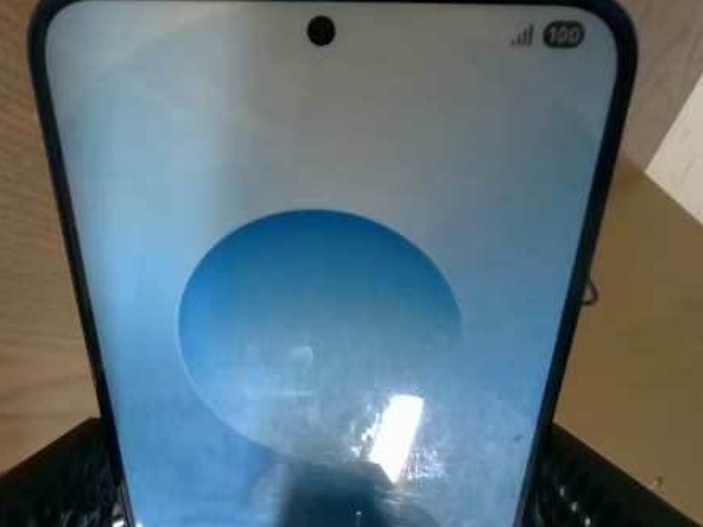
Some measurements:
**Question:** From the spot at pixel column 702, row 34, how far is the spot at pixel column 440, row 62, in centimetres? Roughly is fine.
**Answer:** 53 cm.

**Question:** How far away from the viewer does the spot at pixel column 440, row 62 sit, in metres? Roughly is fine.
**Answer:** 0.07 m.

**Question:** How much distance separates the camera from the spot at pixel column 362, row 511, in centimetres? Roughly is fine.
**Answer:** 9 cm.

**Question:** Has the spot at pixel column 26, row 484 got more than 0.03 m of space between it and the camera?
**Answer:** Yep.

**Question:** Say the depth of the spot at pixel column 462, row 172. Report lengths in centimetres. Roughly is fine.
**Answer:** 7 cm.

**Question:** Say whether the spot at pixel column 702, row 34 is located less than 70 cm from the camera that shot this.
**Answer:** Yep.

